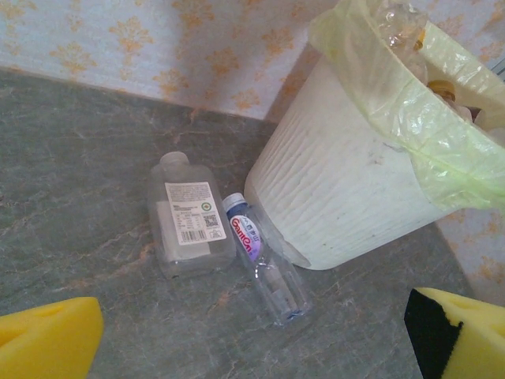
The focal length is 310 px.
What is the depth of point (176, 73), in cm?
50.6
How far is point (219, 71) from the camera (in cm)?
52.1
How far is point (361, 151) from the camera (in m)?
0.29
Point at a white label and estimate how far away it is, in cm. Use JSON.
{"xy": [195, 215], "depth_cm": 37.8}
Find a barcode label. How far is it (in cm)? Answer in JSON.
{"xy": [195, 236], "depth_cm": 36.1}
